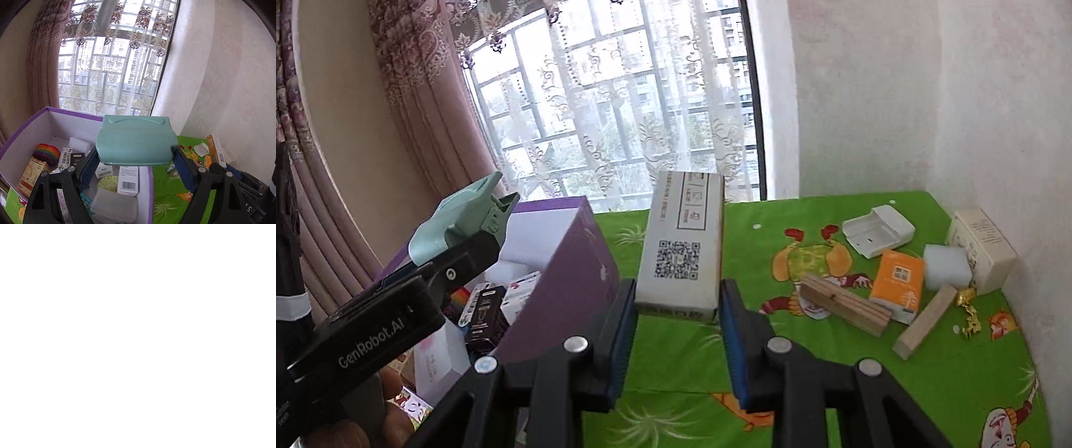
Question: camera to the yellow-green sponge at (x=106, y=184) distance pls
Answer in centimeters.
Answer: about 20.2 centimetres

Question: Estimate how far from the lens the white foam block at (x=77, y=141) is. Answer in centimeters.
Answer: about 27.6 centimetres

Question: Checking: how far is the barcode at (x=128, y=185) from my camera right now in centimeters?
Answer: about 17.6 centimetres

Question: need distance the white foam block at (x=77, y=141) to the yellow-green sponge at (x=106, y=184)
Answer in centimeters.
Answer: about 15.3 centimetres

Question: In this picture, how far from the camera is the teal plastic case at (x=136, y=139) in centimeters?
Answer: about 9.8 centimetres

Question: Tell me the distance from the camera to the spot at pixel (x=132, y=110). Answer in centimeters.
Answer: about 81.5 centimetres

Question: Say the depth of the spot at pixel (x=75, y=100). Answer in centimeters.
Answer: about 72.9 centimetres

